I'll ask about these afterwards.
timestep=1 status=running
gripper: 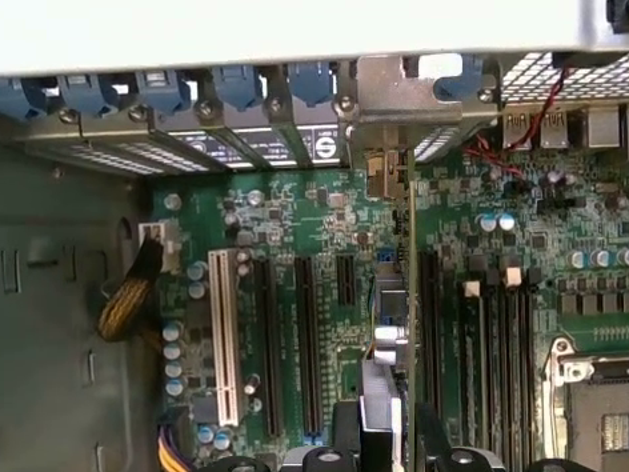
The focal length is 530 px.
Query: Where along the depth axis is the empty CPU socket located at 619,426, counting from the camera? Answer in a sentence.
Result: From where the picture was taken, the empty CPU socket located at 619,426 is about 255 mm away.
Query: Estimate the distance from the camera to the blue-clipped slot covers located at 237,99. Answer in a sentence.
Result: In this image, the depth of the blue-clipped slot covers located at 237,99 is roughly 147 mm.
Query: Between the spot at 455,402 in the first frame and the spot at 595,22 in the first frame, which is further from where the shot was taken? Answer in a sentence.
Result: Out of the spot at 595,22 in the first frame and the spot at 455,402 in the first frame, the one further from the camera is the spot at 455,402 in the first frame.
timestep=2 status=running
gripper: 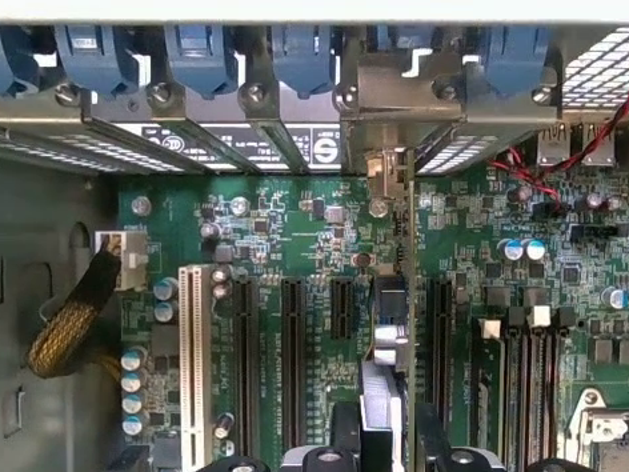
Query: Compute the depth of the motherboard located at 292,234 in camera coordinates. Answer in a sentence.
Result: Seen from the camera, the motherboard located at 292,234 lies at a depth of 224 mm.
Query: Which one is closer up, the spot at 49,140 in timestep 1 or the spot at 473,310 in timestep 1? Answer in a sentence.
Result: The spot at 49,140 in timestep 1 and the spot at 473,310 in timestep 1 differ in depth, and the closer of them is the spot at 49,140 in timestep 1.
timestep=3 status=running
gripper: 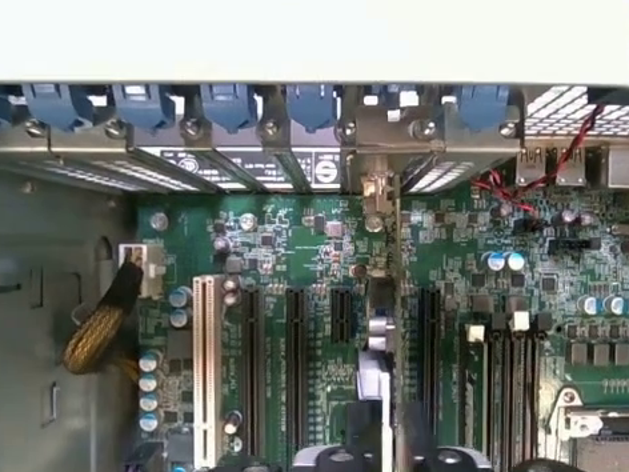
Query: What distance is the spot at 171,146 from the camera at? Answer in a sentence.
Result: Looking through the camera, the spot at 171,146 is about 141 mm away.
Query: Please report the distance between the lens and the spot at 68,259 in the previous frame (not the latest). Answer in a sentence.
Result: Measured from the camera, the spot at 68,259 in the previous frame (not the latest) is 203 mm away.
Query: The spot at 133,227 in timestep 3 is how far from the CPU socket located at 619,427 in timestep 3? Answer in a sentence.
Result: Taking depth into account, the CPU socket located at 619,427 in timestep 3 and the spot at 133,227 in timestep 3 are 250 mm apart.
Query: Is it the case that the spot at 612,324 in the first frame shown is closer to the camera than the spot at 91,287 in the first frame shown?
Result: no
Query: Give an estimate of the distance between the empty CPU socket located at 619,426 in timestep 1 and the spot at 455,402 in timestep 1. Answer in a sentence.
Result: Between the empty CPU socket located at 619,426 in timestep 1 and the spot at 455,402 in timestep 1, the distance is 86 mm.
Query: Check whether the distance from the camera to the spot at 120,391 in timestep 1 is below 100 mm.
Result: no
